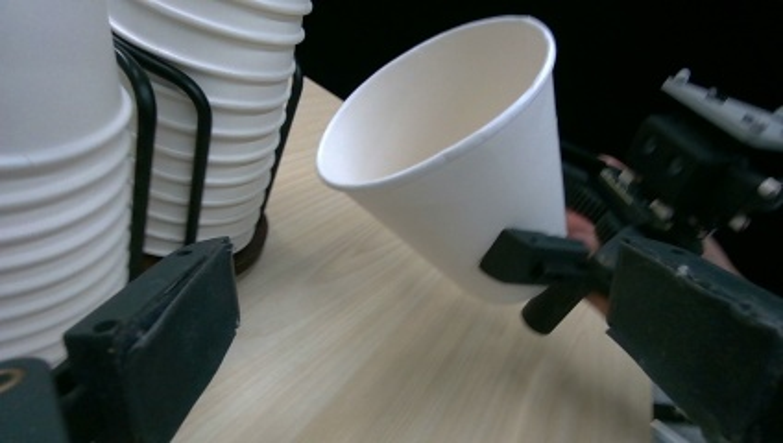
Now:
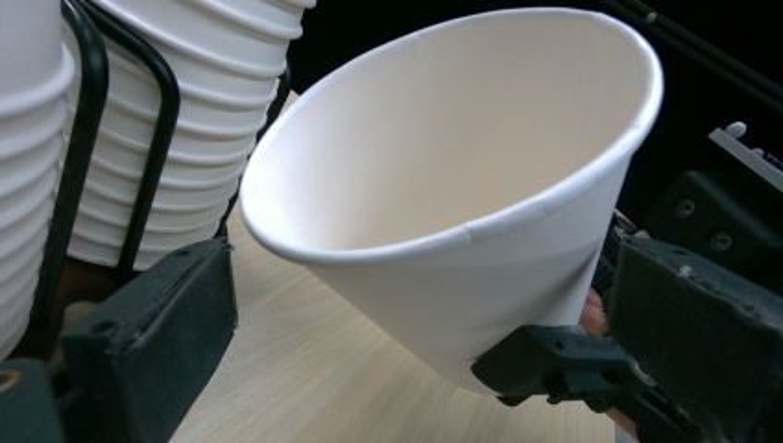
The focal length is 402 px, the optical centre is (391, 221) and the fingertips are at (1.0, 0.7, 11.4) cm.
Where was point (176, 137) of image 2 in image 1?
[213, 144]
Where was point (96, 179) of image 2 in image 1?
[158, 188]
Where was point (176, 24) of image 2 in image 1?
[200, 52]
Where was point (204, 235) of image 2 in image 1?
[247, 224]
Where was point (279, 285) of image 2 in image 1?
[319, 259]
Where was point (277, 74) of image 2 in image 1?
[289, 76]
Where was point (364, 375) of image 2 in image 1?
[402, 330]
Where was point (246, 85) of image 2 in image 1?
[264, 91]
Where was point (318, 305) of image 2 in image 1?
[355, 274]
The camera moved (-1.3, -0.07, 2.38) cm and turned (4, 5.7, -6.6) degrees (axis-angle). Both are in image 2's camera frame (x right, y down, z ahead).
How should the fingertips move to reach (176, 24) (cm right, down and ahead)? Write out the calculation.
Same point in image 1: (200, 52)
Lens distortion: small
Without the rotation = (200, 52) rotated by (-4, -5.7, 6.6) degrees = (175, 53)
Parallax in y = 53 − 24 = 29 px
Pixels from centre = 53 − 221 = -168 px
Depth = (focal length × move down − pixels from centre × move ahead) ÷ parallax = (402 × (-0.07) − (-168) × 2.38) ÷ 29 = (-28.14 − (-399.84)) ÷ 29 = 371.7 ÷ 29 = 12.8 cm
Right of the camera = (x − centre x) × depth ÷ focal length = (176 − 391) × 12.8 ÷ 402 = -6.8 cm
Down from the camera = (y − centre y) × depth ÷ focal length = (24 − 221) × 12.8 ÷ 402 = -6.3 cm
Offset = (right, down, depth) − fingertips = (-6.8, -6.3, 12.8) − (1.0, 0.7, 11.4) = (-7.8, -7.0, 1.4) cm
Would closing now pinch that exact spot? no
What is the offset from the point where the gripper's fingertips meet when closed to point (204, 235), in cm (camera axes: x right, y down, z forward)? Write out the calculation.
Same point in image 1: (247, 224)
Lens distortion: small
Without the rotation = (247, 224) rotated by (-4, -5.7, 6.6) degrees = (199, 233)
Parallax in x = 199 − 204 = -5 px, too small to triangulate
Depth by eye ≈ 21.1 cm
Right of the camera = (x − centre x) × depth ÷ focal length = (204 − 391) × 21.1 ÷ 402 = -9.8 cm
Down from the camera = (y − centre y) × depth ÷ focal length = (235 − 221) × 21.1 ÷ 402 = 0.7 cm
Offset = (right, down, depth) − fingertips = (-9.8, 0.7, 21.1) − (1.0, 0.7, 11.4) = (-10.8, 0.0, 9.7) cm
Would closing now pinch that exact spot? no
